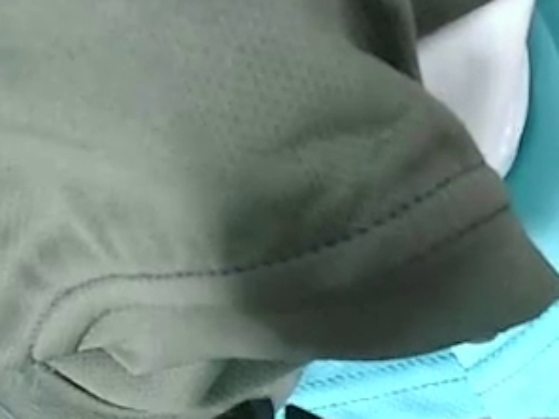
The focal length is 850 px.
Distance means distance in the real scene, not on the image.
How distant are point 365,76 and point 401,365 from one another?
113 millimetres

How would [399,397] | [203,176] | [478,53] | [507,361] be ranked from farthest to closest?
1. [399,397]
2. [507,361]
3. [478,53]
4. [203,176]

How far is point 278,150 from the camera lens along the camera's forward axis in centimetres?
10.7

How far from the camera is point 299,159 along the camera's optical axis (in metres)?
0.108

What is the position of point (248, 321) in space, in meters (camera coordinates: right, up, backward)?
(-0.005, -0.017, -0.126)

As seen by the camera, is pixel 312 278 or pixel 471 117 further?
pixel 471 117

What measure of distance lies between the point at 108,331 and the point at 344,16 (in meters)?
0.075

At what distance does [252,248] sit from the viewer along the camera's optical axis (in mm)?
114

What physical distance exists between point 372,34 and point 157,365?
0.073 meters

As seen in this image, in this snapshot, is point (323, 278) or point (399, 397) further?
point (399, 397)

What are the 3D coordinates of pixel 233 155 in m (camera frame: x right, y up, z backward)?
(-0.006, 0.007, -0.108)

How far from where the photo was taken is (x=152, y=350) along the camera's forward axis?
14.9 centimetres

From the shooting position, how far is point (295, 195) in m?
0.109

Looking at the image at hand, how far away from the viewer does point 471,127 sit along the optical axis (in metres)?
0.147

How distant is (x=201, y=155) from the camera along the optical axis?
0.109 m

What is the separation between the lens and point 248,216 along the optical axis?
0.111 metres

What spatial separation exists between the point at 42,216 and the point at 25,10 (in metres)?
0.042

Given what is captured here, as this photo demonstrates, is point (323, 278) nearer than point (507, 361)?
Yes

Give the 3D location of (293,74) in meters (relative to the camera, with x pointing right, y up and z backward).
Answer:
(0.002, 0.016, -0.104)

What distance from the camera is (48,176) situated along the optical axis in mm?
131

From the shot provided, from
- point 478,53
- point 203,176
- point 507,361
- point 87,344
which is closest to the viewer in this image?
point 203,176

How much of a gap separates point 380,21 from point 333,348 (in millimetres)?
47
